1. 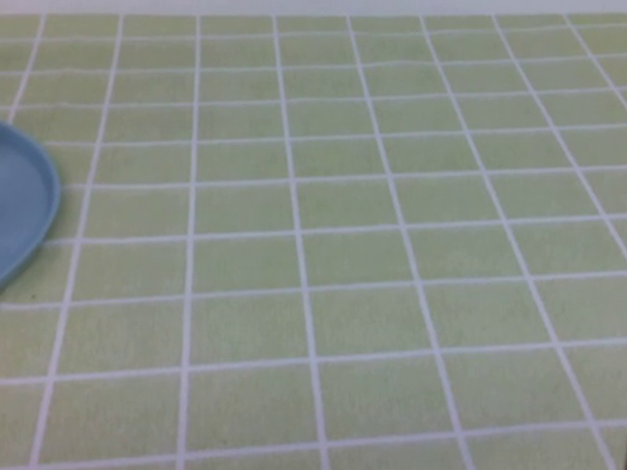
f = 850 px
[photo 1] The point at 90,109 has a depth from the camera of 0.477 meters.
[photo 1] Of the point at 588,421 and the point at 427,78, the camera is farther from the point at 427,78.
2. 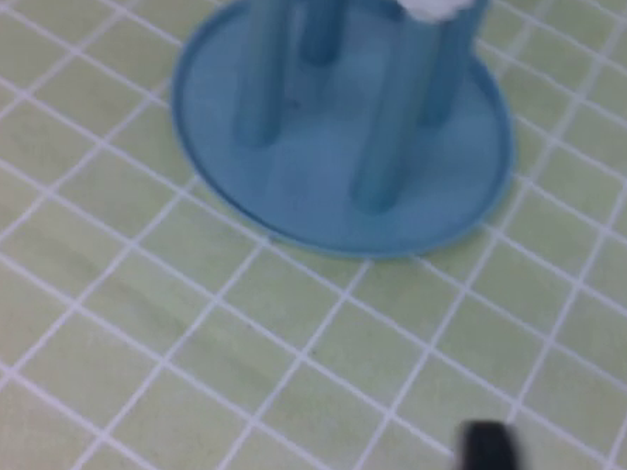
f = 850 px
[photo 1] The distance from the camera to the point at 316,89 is 0.500 meters.
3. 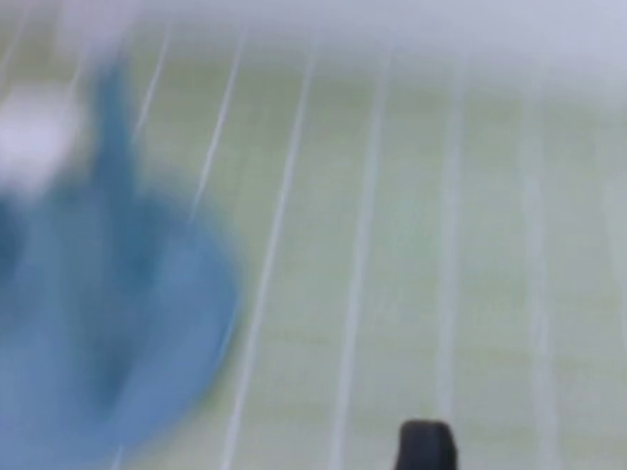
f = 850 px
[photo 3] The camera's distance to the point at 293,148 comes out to 0.530 meters.
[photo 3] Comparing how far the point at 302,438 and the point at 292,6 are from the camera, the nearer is the point at 302,438.
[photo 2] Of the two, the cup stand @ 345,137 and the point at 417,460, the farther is the cup stand @ 345,137.
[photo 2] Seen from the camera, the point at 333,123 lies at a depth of 0.469 meters.
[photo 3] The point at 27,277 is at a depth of 0.448 meters.
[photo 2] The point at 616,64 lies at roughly 0.538 meters from the camera.
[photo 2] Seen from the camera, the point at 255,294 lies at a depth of 0.409 meters.
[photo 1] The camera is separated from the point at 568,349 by 0.338 meters.
